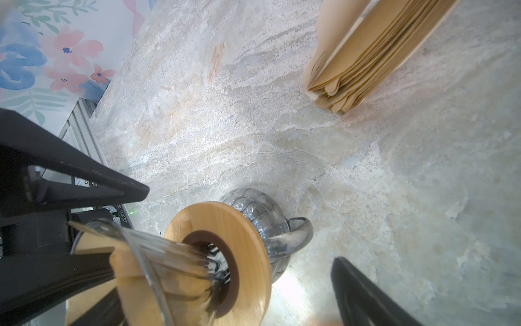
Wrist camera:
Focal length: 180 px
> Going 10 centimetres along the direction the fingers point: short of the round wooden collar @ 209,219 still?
no
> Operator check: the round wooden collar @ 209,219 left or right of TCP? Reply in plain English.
Left, that's it.
